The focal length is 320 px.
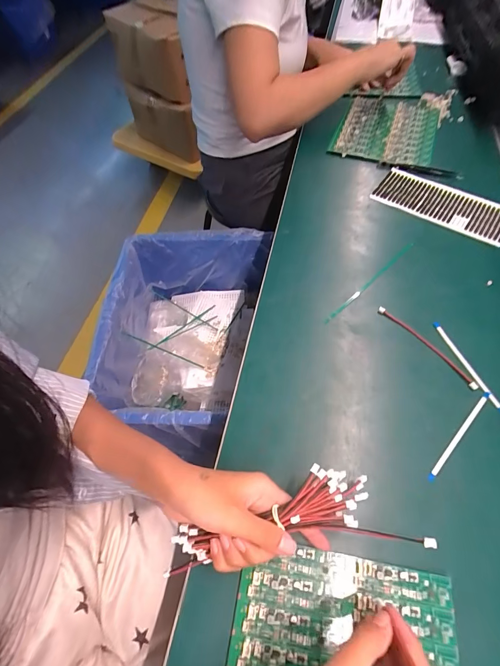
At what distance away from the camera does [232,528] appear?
0.245 metres

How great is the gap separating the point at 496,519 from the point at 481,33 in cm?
85.7

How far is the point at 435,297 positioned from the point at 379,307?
0.075m

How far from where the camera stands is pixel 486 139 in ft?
1.807

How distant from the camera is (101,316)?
22.66 inches

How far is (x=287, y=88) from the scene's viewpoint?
0.575m

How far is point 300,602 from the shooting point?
262mm

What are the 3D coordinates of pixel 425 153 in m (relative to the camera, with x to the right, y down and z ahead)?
(0.299, -0.305, 0.551)

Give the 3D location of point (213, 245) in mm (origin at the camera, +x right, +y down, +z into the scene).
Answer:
(-78, -185, 688)

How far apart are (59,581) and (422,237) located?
23.51 inches

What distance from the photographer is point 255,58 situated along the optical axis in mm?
518

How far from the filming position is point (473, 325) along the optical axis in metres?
0.386

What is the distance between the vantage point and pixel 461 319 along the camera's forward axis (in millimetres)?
391

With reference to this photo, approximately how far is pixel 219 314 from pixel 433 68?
72.4 cm

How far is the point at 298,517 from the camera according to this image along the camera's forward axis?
0.260 m

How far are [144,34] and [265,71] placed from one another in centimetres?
105.6

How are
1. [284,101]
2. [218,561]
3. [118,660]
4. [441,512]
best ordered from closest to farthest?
[218,561] < [441,512] < [118,660] < [284,101]

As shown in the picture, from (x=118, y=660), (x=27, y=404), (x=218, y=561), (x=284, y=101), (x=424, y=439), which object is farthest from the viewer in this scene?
(x=284, y=101)

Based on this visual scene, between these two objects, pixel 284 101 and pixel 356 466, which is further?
pixel 284 101

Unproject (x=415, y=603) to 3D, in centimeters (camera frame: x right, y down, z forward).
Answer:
(13.1, 21.5, 25.7)

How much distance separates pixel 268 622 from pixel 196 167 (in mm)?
1449

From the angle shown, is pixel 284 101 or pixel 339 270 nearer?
pixel 339 270

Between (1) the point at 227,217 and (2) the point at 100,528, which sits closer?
(2) the point at 100,528
